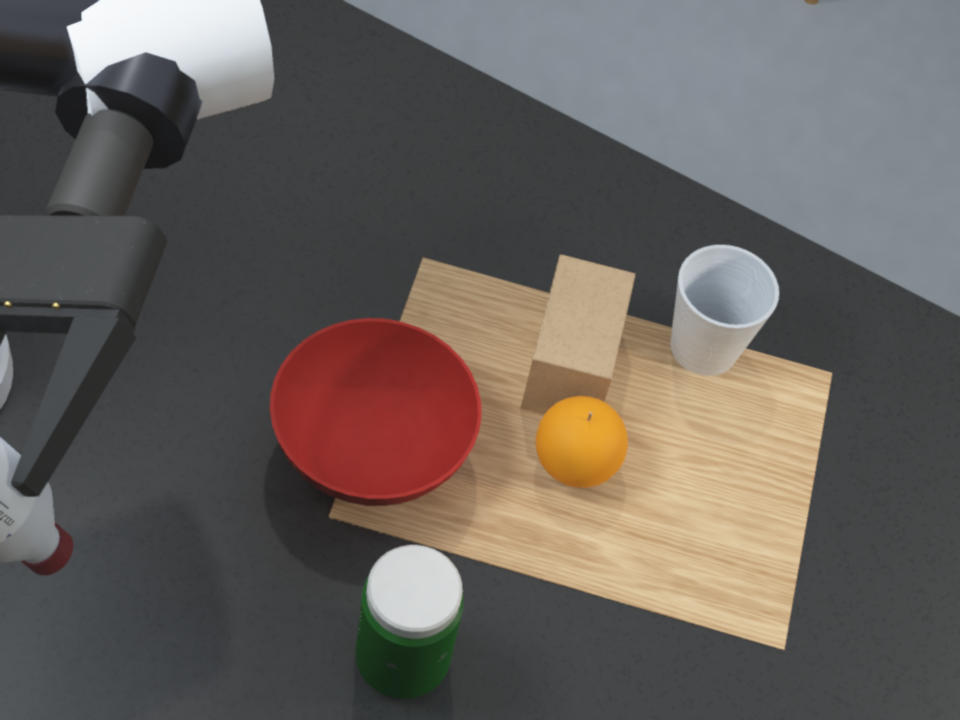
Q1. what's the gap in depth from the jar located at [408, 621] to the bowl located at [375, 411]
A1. 22 centimetres

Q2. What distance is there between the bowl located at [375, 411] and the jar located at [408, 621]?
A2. 26 centimetres

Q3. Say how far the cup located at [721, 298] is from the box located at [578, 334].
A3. 16 centimetres

